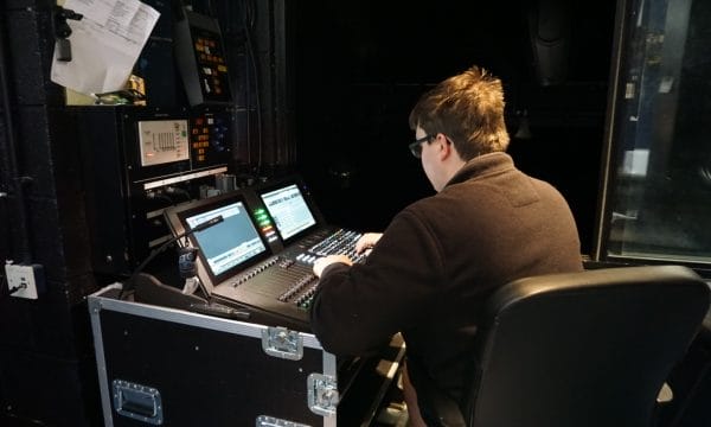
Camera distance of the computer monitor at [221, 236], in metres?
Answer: The depth is 2.518 metres.
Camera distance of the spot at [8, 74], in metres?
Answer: The depth is 2.356 metres.
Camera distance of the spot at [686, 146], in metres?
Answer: The depth is 3.196 metres.
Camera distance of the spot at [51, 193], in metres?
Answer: The depth is 2.403 metres.
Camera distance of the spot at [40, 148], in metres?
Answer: The depth is 2.385 metres.
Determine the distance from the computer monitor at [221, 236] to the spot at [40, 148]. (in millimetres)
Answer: ~694 millimetres
